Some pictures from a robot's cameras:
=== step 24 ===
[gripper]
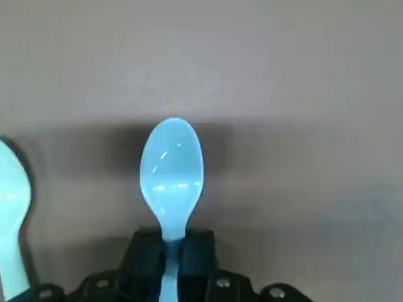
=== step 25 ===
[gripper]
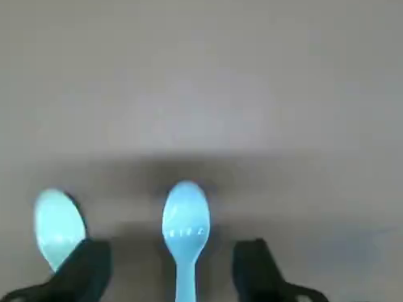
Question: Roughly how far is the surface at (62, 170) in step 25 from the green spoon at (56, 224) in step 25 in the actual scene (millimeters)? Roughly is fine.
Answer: Around 37 millimetres.

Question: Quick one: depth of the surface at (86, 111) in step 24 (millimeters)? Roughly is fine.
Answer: The depth is 162 millimetres.

